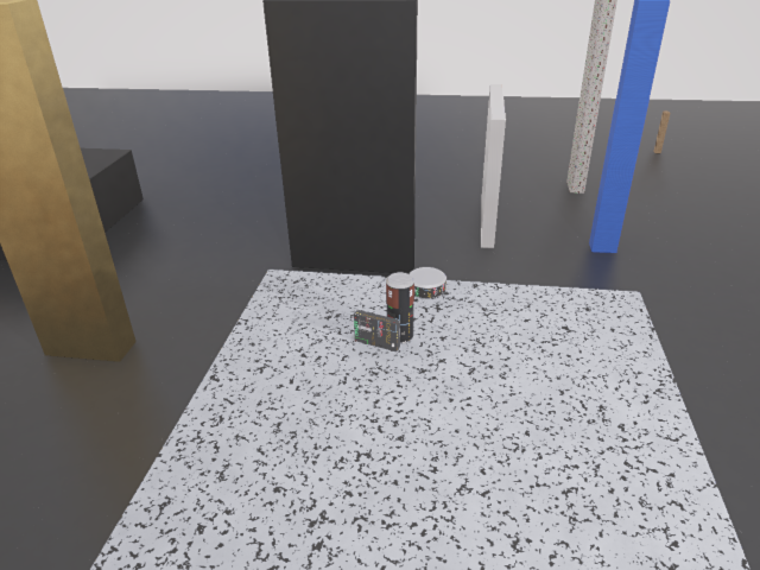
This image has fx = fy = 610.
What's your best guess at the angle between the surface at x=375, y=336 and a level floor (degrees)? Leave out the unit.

90

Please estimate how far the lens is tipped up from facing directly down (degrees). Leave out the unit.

58

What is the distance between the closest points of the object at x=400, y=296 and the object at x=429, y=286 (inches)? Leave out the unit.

4

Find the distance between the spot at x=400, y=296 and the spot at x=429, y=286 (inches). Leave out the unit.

7

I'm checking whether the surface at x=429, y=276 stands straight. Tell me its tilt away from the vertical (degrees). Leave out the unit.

90

